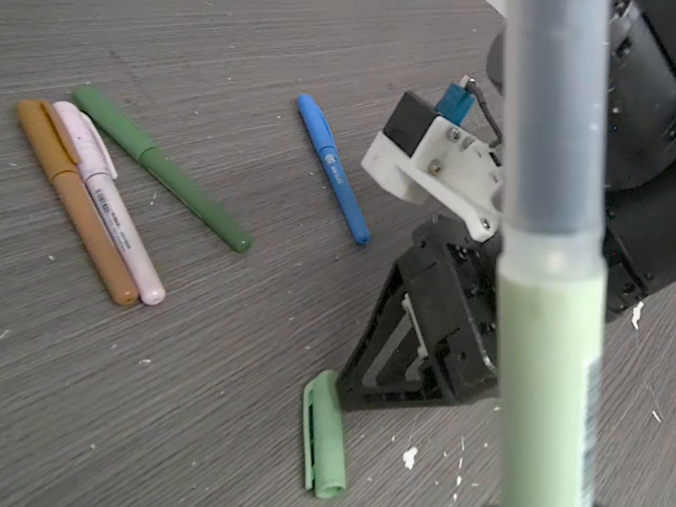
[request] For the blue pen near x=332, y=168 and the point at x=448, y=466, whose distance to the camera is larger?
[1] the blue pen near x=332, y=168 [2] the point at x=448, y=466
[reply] 1
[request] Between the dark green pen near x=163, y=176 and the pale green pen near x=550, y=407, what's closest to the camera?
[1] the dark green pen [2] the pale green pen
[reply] 2
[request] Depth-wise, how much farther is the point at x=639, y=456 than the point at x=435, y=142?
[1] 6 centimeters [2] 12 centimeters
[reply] 1
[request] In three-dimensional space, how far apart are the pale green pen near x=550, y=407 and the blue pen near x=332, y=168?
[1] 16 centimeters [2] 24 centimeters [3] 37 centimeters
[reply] 3
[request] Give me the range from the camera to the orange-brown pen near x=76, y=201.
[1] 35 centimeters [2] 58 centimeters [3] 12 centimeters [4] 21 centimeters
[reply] 1
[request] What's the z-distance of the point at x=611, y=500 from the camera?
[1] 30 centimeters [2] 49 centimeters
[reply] 1
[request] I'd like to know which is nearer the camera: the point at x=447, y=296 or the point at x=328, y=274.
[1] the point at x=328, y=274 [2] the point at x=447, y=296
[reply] 2
